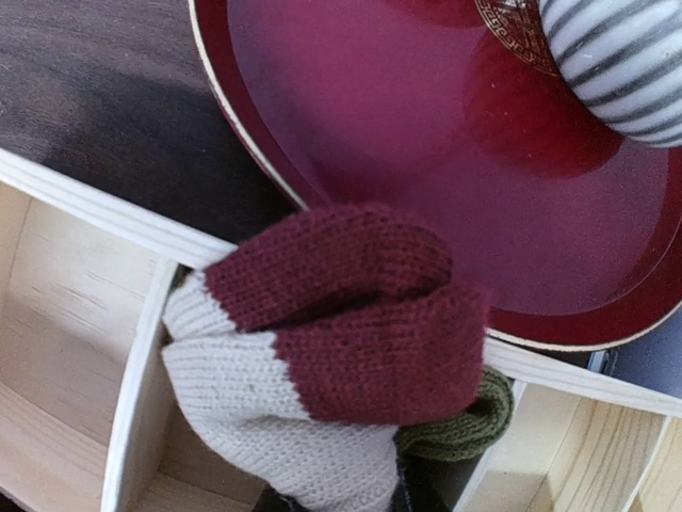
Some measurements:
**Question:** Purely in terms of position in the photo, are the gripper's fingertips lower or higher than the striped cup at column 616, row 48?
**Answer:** lower

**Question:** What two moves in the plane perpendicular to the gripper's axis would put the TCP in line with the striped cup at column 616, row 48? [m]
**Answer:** right by 0.089 metres, then up by 0.117 metres

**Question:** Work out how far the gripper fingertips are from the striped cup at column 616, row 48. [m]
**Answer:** about 0.153 metres

